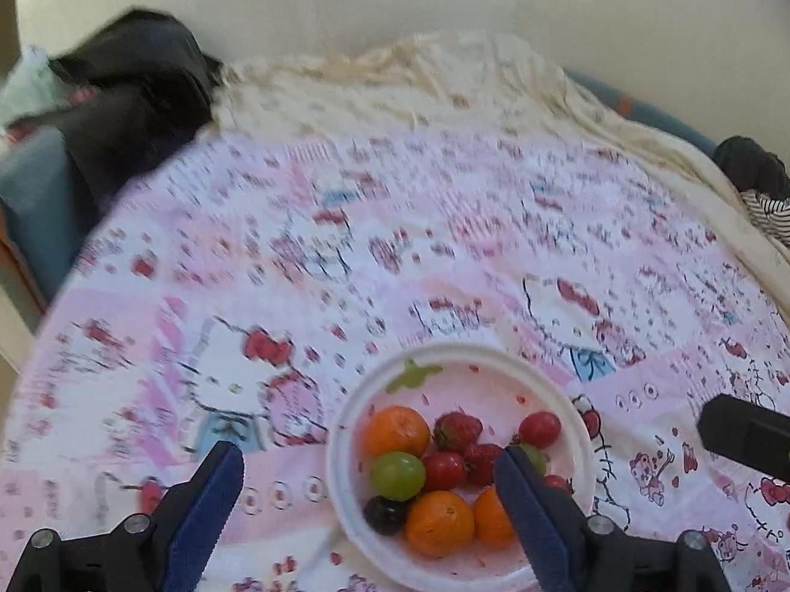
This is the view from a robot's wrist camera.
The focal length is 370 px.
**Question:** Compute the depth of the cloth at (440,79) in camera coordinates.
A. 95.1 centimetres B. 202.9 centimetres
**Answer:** A

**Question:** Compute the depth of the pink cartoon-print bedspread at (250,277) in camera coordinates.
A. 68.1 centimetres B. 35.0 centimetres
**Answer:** B

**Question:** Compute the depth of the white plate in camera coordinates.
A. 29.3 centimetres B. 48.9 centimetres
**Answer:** A

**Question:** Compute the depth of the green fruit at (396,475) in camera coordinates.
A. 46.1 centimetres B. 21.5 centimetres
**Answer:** B

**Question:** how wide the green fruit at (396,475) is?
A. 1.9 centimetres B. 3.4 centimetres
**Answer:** B

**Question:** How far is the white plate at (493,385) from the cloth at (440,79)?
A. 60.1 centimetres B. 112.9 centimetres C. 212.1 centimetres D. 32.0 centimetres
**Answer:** B

